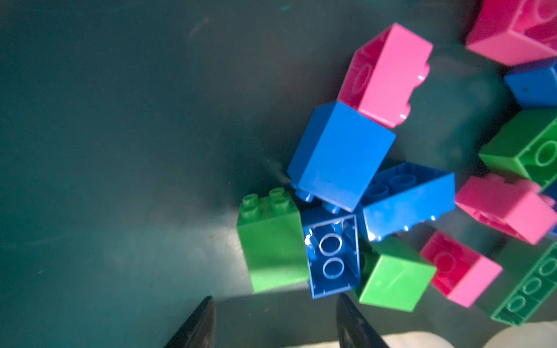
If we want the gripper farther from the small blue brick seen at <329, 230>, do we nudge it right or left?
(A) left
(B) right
A
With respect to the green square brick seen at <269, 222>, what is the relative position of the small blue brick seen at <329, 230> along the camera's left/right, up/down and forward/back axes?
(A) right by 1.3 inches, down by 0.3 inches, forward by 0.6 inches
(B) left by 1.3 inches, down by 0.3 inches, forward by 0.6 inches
A
